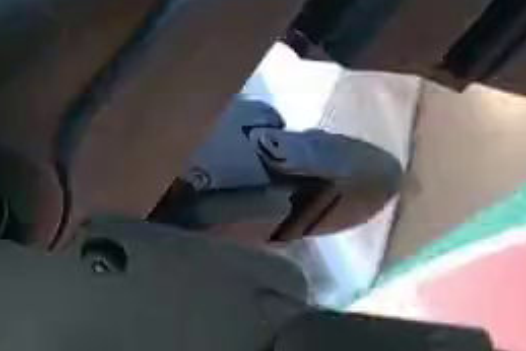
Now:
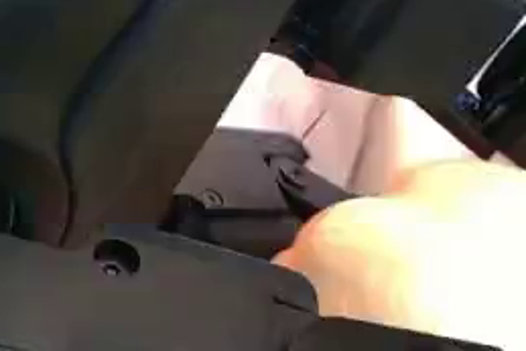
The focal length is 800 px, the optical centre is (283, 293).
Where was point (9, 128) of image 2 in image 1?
on the gripper
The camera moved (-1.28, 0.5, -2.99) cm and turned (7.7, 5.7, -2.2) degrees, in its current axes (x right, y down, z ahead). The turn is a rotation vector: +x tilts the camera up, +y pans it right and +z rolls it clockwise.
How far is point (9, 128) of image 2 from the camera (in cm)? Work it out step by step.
Match in image 1: it moves with the camera, so can't triangulate
Estimated depth ≈ 6.5 cm
